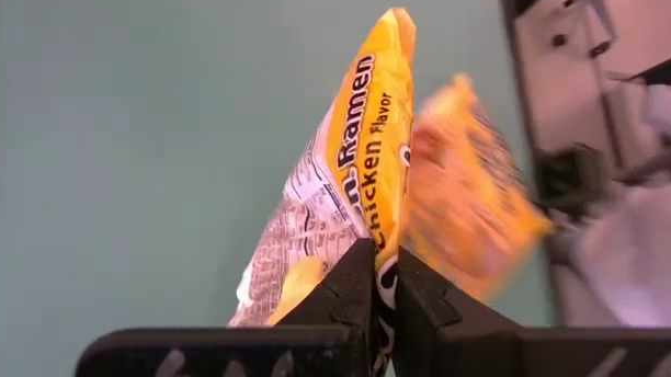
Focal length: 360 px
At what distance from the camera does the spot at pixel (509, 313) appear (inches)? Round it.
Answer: 10
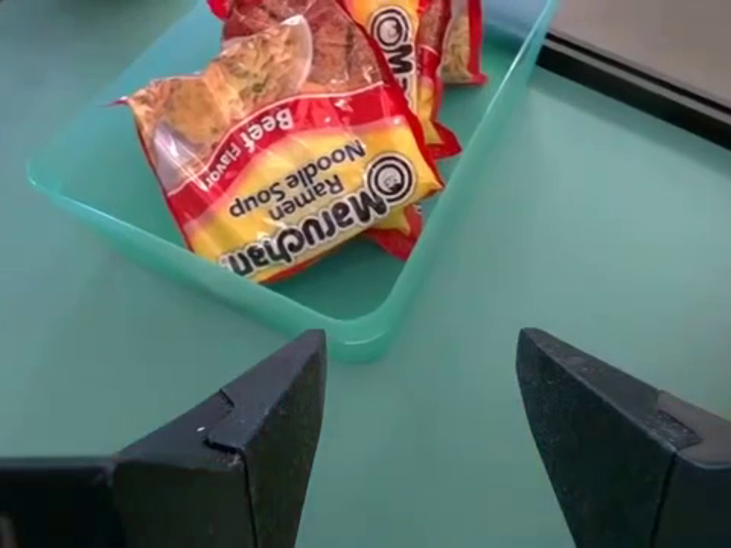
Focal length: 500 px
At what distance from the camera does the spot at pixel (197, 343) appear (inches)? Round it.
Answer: 10
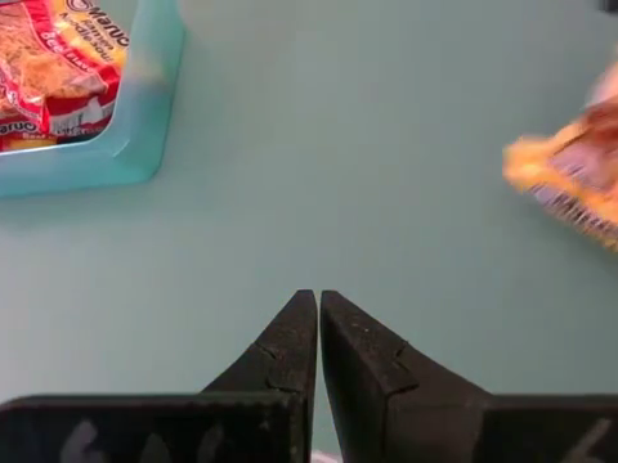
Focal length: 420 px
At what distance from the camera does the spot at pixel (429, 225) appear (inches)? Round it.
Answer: 10
